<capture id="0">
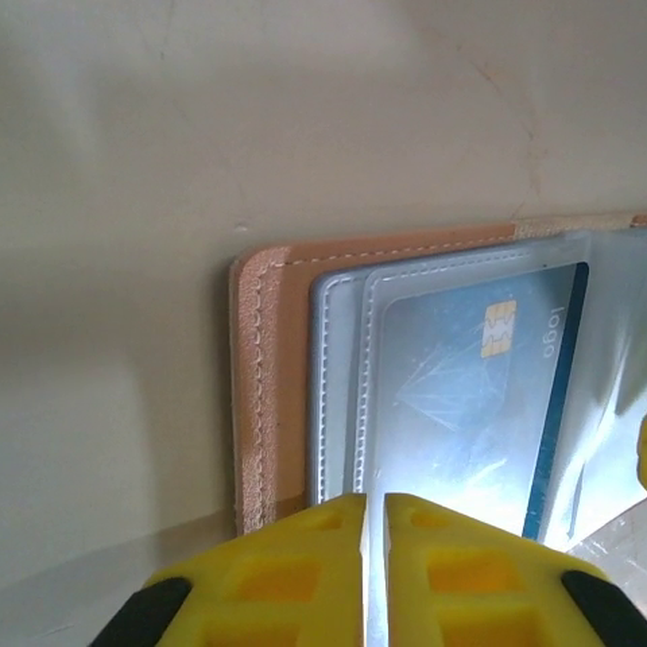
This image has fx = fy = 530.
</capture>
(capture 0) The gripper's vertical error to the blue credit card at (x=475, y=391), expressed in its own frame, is 0.010 m up.
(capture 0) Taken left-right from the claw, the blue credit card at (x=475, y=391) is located 0.021 m right.
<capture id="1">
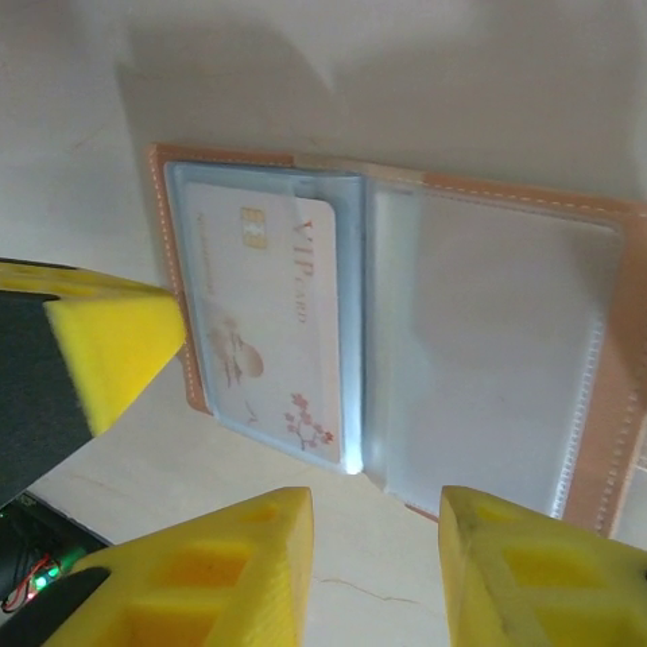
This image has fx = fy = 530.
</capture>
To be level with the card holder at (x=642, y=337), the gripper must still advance 0.035 m.
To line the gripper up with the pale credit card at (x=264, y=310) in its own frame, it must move 0.005 m up.
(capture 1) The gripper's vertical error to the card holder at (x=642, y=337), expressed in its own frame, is 0.017 m up.
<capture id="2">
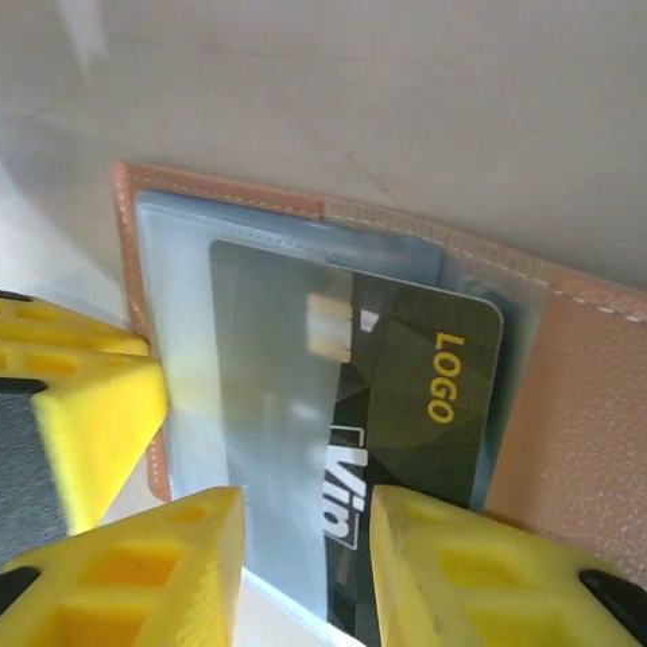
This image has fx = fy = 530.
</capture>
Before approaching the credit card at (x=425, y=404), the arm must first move 0.018 m right and 0.025 m up.
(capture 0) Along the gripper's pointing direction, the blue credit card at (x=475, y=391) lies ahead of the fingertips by 0.026 m.
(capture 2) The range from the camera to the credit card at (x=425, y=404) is 0.081 m.
